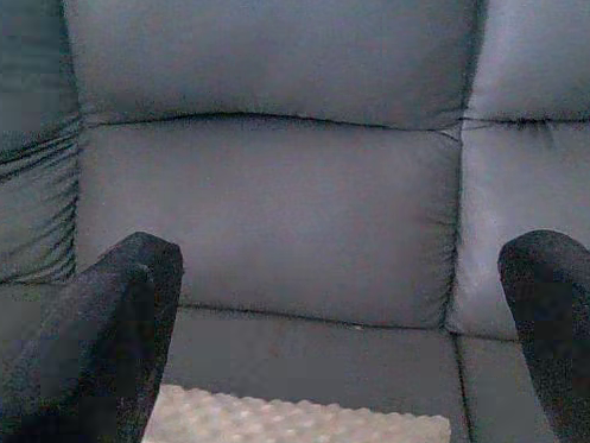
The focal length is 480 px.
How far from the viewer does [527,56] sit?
517 mm

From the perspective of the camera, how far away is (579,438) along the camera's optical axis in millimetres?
73

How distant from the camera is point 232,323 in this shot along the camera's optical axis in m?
0.615

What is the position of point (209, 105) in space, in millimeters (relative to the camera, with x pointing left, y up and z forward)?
(109, 149, 618)

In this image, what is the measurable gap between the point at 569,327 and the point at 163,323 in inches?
2.72

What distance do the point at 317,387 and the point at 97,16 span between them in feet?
1.687

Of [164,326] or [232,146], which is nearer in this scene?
[164,326]

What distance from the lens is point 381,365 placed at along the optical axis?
559 millimetres

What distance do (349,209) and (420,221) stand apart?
89mm

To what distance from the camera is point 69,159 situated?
682 mm

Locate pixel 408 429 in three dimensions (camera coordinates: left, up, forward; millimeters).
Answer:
(-100, -183, 419)

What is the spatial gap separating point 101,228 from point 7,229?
133mm

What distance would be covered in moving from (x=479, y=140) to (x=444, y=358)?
0.264 metres

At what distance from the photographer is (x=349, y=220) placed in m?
0.594

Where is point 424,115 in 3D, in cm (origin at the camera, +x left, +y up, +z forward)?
(-15.7, 12.8, 57.7)

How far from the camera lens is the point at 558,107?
536 mm

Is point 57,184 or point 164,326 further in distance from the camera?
point 57,184

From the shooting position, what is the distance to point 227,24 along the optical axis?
1.833 feet

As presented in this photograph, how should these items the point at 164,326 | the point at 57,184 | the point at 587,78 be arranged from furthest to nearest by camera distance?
1. the point at 57,184
2. the point at 587,78
3. the point at 164,326

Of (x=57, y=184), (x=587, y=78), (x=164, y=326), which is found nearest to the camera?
(x=164, y=326)

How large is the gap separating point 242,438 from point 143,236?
350 mm

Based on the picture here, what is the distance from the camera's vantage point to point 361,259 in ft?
1.960

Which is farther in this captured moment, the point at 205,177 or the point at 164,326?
the point at 205,177
